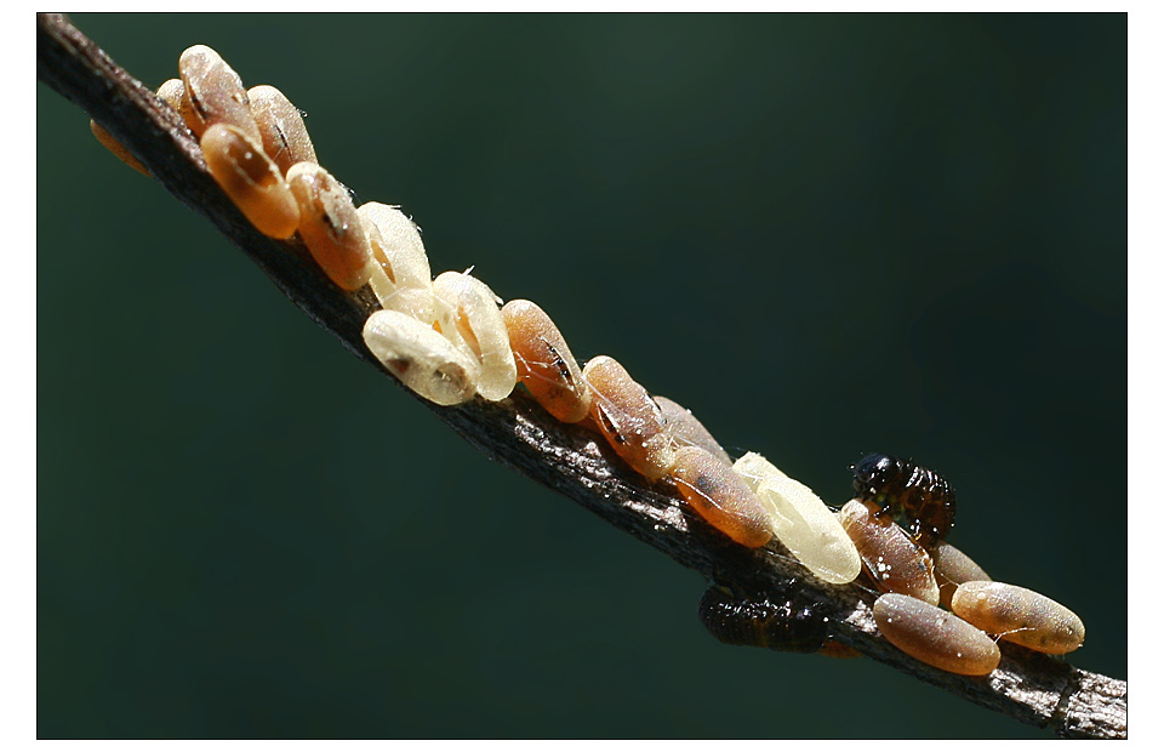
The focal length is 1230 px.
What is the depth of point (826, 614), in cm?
1.5
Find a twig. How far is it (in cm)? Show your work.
Pixel: (547, 437)
Opposite edges: (38, 73), (1122, 735)
Size in the image = sqrt((1122 - 38)^2 + (735 - 73)^2) = 1270 px
Physical size: about 1.5 cm
Depth = focal length * physical size / size in the image = 1230 * 1.5 / 1270 = 1.5 cm
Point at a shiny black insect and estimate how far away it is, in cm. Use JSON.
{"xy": [763, 621], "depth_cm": 1.5}
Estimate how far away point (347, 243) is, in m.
0.014
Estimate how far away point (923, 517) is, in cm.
1.5
